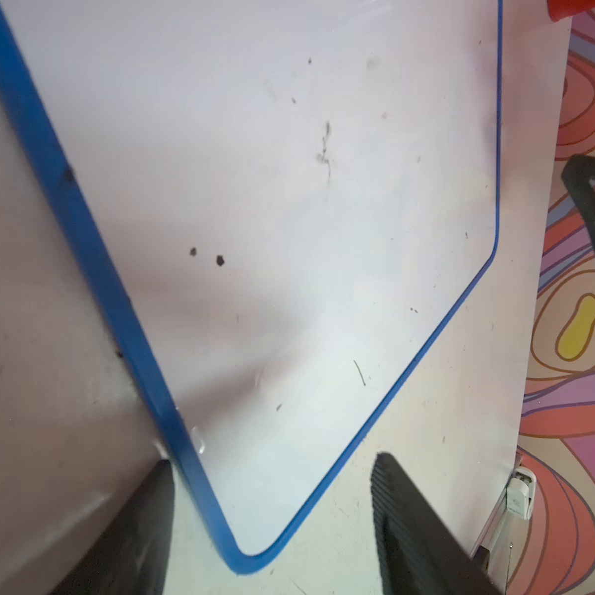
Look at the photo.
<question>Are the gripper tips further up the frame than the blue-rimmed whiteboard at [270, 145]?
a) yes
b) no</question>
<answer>b</answer>
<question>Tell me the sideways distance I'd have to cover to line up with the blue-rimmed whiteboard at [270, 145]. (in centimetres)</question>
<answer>0.4 cm right</answer>
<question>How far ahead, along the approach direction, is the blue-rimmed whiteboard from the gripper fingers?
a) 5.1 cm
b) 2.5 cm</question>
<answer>a</answer>
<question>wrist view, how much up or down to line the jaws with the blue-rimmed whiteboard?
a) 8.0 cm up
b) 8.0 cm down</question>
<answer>a</answer>
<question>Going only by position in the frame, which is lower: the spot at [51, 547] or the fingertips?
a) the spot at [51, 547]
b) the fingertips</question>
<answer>a</answer>
